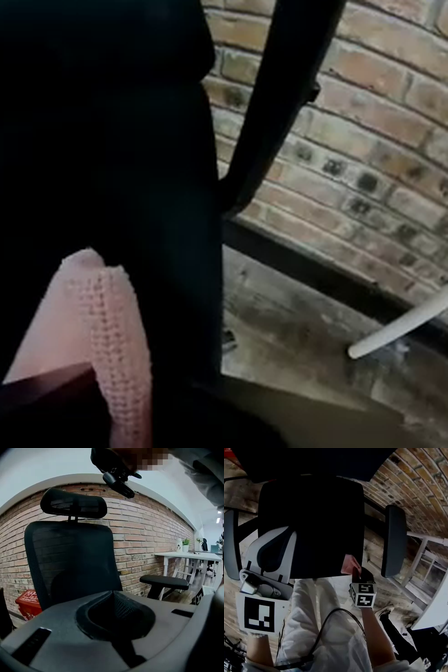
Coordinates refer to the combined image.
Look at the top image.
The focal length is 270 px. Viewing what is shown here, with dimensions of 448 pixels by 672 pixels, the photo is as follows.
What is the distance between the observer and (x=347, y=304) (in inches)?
26.37

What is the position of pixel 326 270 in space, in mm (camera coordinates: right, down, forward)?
(231, 101, 635)

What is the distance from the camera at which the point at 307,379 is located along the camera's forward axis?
577 millimetres

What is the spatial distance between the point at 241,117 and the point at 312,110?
12.1cm

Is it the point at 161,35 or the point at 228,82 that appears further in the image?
the point at 228,82

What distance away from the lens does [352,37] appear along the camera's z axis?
365 mm

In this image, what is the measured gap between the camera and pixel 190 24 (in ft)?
0.980

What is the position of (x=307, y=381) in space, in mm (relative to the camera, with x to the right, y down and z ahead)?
(195, 332, 575)

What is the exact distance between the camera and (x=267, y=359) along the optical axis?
1.931 feet

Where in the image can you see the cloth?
[106,373]

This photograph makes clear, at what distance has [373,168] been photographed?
47.5 cm

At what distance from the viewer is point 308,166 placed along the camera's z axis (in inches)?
20.21

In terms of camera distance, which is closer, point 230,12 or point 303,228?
point 230,12

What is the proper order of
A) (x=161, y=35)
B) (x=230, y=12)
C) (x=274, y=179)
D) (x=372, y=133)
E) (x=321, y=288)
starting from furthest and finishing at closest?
(x=321, y=288), (x=274, y=179), (x=372, y=133), (x=230, y=12), (x=161, y=35)

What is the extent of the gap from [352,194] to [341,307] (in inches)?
11.57

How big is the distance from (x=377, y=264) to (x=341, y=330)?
0.566 ft

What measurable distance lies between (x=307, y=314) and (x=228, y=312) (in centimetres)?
18.2

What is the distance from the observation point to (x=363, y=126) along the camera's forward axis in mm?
440
